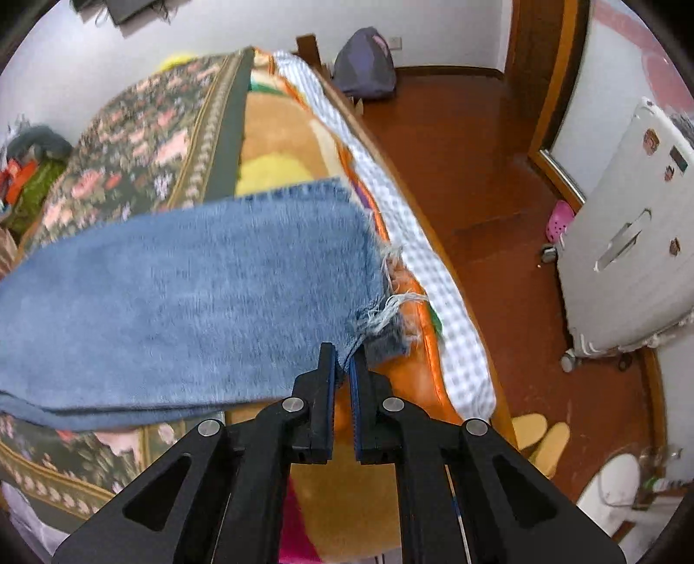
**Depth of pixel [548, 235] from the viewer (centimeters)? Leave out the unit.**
72.3

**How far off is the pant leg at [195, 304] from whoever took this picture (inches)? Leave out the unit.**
5.5

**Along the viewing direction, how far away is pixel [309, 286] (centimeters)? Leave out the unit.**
14.6

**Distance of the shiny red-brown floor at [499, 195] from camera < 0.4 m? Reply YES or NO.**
NO

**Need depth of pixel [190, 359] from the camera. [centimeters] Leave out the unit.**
12.6

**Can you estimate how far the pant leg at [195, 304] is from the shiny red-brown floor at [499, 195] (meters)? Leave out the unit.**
1.019

